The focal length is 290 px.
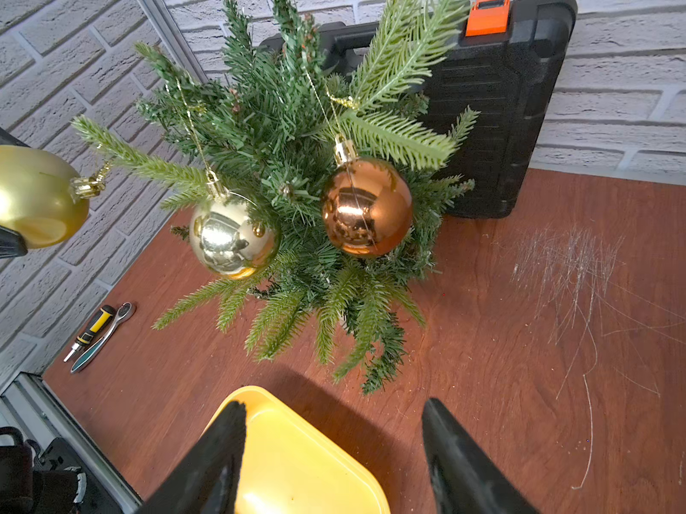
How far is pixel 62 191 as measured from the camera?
16.9 centimetres

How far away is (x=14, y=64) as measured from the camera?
0.484 m

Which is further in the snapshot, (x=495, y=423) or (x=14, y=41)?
(x=14, y=41)

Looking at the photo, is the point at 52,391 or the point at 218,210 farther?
the point at 52,391

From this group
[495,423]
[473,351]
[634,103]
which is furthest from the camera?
[634,103]

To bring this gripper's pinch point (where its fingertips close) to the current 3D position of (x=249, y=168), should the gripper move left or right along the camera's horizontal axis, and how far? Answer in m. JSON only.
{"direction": "left", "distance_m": 0.061}

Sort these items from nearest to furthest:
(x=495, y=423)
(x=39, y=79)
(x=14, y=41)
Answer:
(x=495, y=423) → (x=14, y=41) → (x=39, y=79)

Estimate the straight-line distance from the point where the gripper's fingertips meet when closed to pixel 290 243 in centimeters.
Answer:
13.1

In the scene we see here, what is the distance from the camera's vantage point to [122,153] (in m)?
0.160

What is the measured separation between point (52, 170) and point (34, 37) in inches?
23.60

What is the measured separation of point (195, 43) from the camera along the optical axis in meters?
0.711

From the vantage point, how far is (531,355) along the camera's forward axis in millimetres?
377

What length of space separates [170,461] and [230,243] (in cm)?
42.7

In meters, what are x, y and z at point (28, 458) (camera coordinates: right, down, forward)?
(-0.410, 0.245, 0.367)

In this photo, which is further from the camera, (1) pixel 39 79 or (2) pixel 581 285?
(1) pixel 39 79

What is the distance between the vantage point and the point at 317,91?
151 millimetres

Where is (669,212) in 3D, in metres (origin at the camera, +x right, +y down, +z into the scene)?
(0.465, -0.059, 0.425)

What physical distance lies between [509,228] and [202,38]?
2.596 feet

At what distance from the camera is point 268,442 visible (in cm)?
40.2

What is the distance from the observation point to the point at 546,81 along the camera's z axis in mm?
295

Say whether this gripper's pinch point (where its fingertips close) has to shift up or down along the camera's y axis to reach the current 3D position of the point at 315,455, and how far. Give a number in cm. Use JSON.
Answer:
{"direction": "down", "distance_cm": 19.3}

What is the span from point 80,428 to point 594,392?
77.9 cm

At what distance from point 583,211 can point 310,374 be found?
479 mm

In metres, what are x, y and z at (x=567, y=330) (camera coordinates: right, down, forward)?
(0.288, 0.088, 0.381)

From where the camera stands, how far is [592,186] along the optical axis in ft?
1.547

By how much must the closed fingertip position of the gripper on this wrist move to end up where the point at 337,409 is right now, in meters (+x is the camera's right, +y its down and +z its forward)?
(-0.006, 0.147, 0.307)

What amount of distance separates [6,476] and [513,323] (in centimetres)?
66.5
